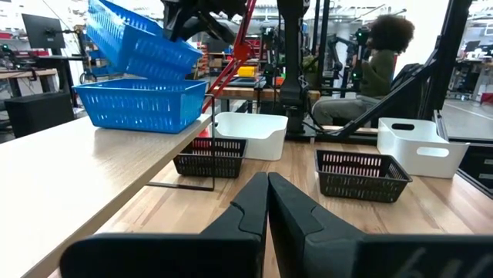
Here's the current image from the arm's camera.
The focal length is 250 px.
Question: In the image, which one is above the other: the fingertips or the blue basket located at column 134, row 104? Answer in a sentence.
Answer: The blue basket located at column 134, row 104 appears above the fingertips in the image.

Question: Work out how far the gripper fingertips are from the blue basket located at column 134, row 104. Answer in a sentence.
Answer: The straight-line distance between the gripper tips and the blue basket located at column 134, row 104 is 284 millimetres.

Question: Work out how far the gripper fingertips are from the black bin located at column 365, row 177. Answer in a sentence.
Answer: The straight-line distance between the gripper tips and the black bin located at column 365, row 177 is 373 millimetres.

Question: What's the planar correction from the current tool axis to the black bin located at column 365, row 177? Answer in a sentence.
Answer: It's 190 millimetres to the right and 148 millimetres down in the gripper's frame.

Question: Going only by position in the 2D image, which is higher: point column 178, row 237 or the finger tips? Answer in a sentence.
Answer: In the 2D image, the finger tips appear higher than point column 178, row 237.

